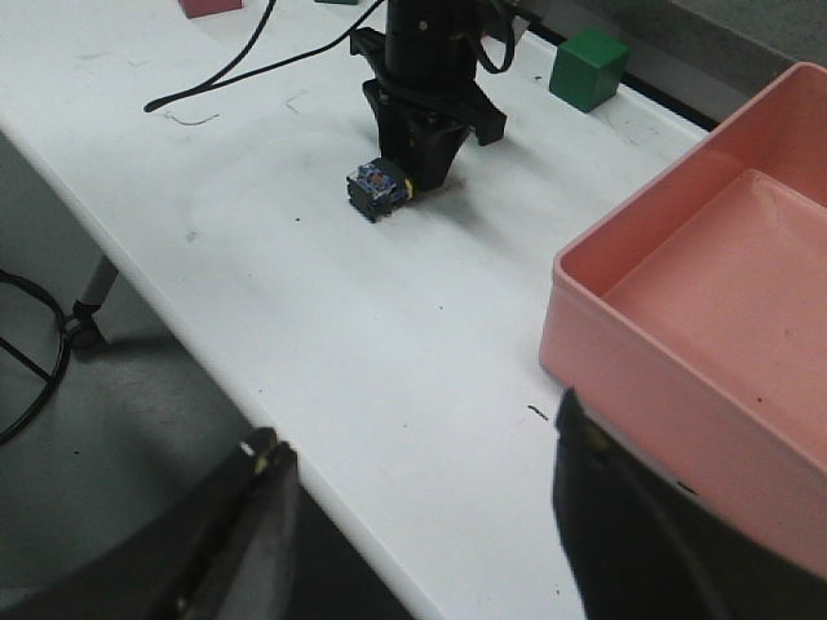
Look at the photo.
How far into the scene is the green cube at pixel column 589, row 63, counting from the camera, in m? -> 0.567 m
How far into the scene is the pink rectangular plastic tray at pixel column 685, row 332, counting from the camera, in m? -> 0.450 m
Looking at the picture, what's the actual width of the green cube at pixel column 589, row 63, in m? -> 0.065 m
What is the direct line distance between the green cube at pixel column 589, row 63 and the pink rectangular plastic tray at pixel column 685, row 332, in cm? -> 26.1 cm
